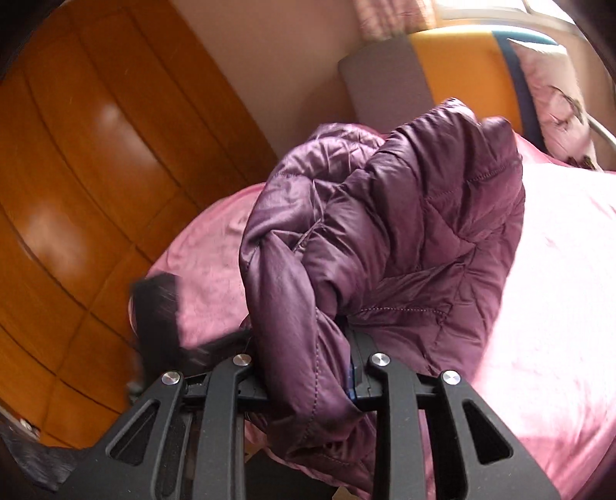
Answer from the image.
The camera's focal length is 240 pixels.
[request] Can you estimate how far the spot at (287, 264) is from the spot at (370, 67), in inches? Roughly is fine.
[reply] ~43 in
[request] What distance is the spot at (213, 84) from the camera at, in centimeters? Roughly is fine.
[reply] ~112 cm
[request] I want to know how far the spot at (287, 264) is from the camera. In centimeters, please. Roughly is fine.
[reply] ~10 cm
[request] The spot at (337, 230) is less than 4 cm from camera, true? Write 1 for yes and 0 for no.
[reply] 0
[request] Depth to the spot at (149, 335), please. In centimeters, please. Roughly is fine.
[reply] ~13 cm
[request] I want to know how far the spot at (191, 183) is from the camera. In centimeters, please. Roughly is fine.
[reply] ~112 cm
